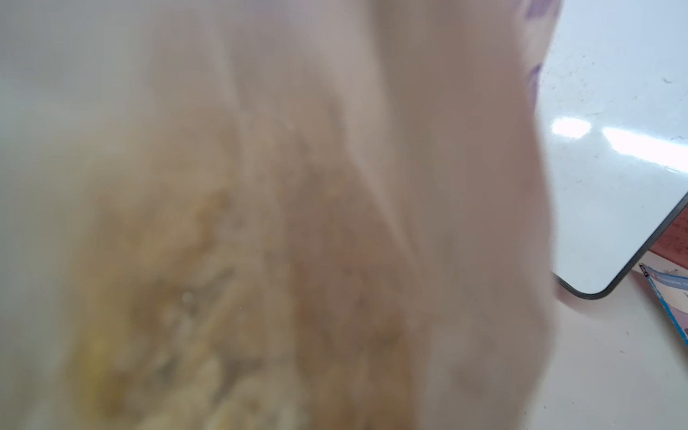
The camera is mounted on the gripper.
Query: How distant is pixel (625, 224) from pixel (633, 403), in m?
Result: 0.16 metres
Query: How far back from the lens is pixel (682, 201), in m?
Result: 0.26 metres
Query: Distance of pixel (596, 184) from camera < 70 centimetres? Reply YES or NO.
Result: YES
